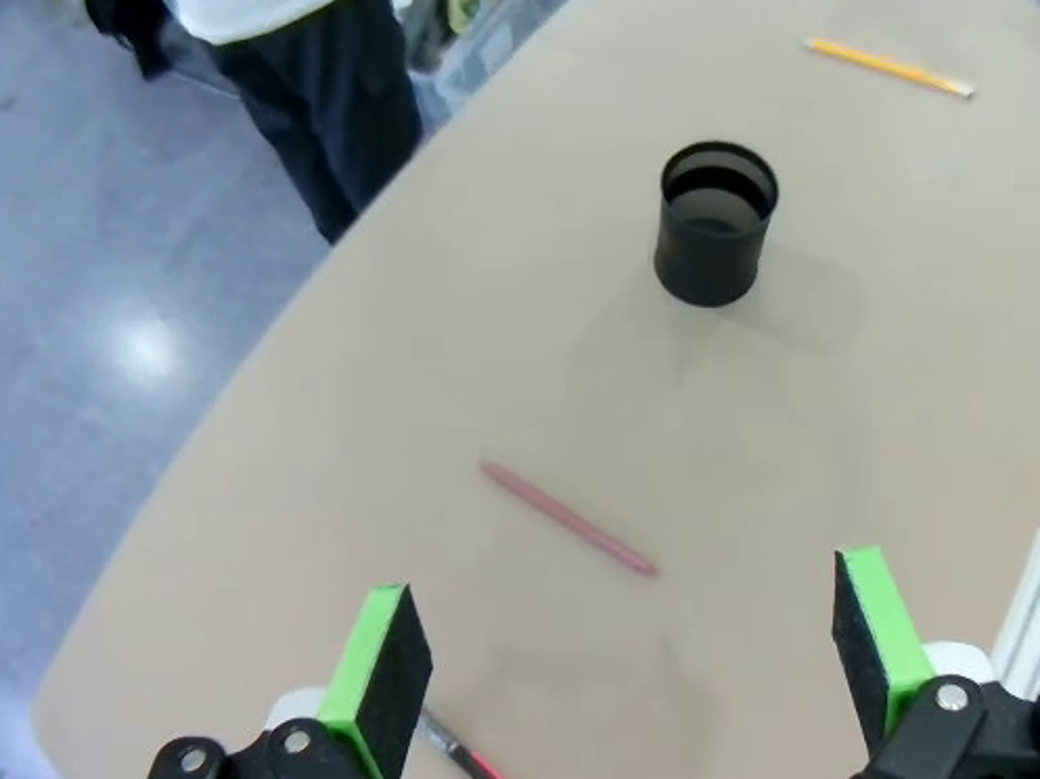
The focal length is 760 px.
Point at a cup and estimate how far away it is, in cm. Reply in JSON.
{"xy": [718, 191], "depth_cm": 55.7}
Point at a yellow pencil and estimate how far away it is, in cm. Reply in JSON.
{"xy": [838, 51], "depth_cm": 69.5}
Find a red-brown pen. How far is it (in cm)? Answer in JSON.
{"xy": [499, 474], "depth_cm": 53.0}
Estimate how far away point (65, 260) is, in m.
1.734
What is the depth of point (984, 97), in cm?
68.0
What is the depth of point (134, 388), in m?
1.584
